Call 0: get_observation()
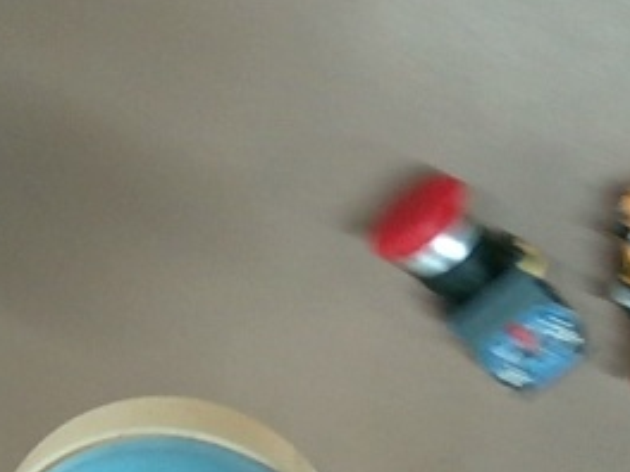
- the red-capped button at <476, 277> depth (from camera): 319 mm
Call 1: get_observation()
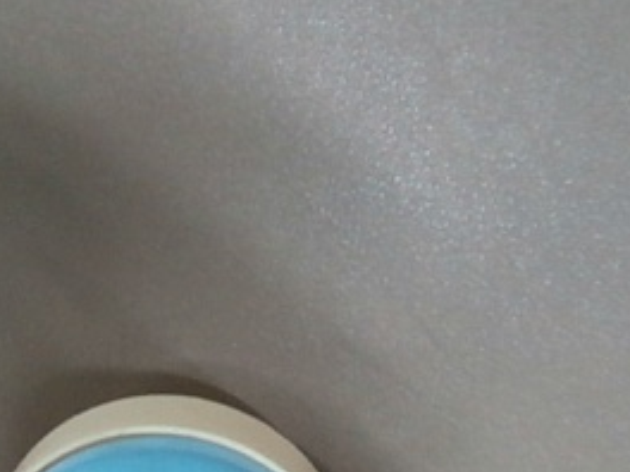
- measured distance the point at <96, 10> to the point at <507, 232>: 80 mm
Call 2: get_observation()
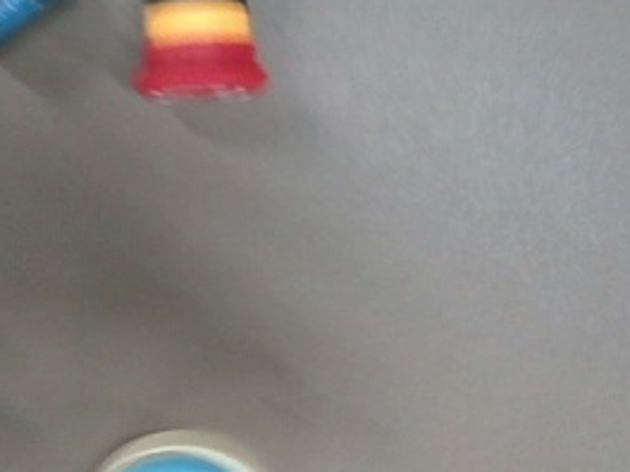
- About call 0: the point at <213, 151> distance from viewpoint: 332 mm
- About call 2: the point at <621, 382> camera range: 304 mm
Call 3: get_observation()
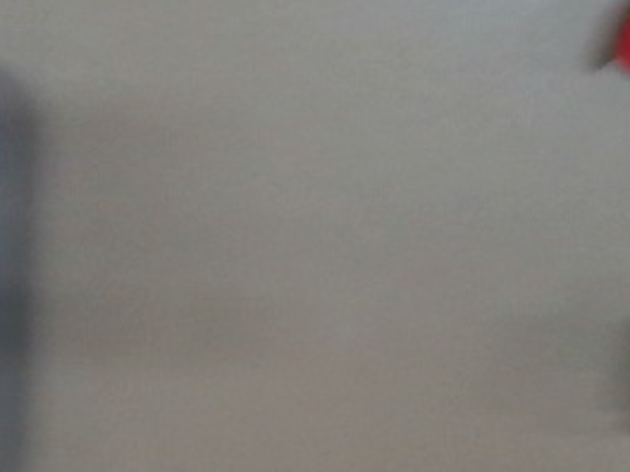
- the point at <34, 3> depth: 399 mm
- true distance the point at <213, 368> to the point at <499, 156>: 167 mm
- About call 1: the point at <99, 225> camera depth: 156 mm
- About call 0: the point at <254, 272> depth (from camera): 346 mm
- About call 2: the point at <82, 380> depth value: 293 mm
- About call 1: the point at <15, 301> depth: 155 mm
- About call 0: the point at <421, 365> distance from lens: 359 mm
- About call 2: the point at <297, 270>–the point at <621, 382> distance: 109 mm
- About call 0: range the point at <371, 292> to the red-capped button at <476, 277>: 46 mm
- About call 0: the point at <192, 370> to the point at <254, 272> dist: 47 mm
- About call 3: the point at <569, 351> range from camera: 454 mm
